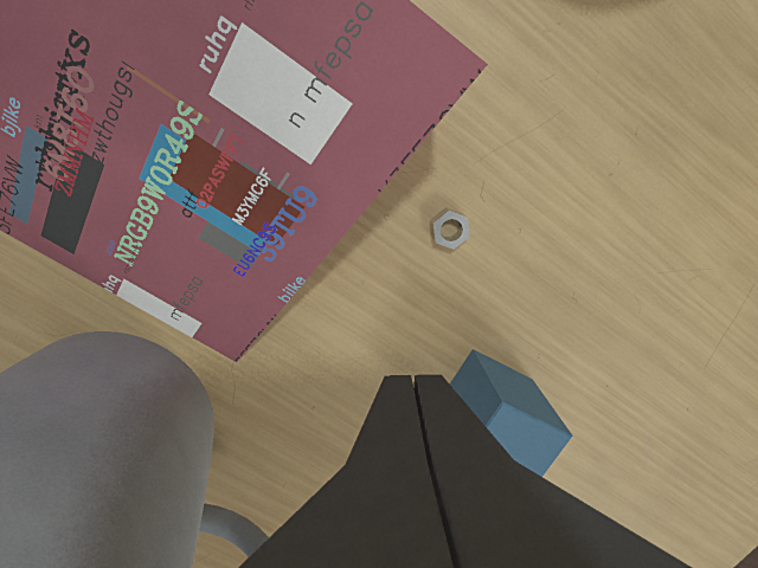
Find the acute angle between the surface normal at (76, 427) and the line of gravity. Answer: About 86°
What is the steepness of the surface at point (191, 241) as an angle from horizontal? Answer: About 28°
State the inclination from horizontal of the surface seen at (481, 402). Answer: About 90°
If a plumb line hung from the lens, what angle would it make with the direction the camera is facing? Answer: About 19°
